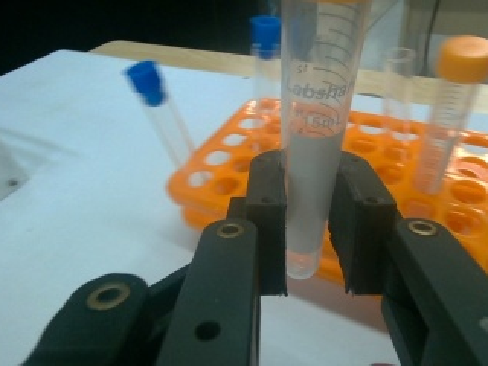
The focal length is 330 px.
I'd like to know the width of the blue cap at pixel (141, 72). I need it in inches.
0.5 inches

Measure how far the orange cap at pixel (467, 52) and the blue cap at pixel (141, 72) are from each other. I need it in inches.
5.8 inches

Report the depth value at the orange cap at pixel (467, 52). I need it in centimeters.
13.0 centimeters

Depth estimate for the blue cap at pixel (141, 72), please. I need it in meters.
0.165 meters

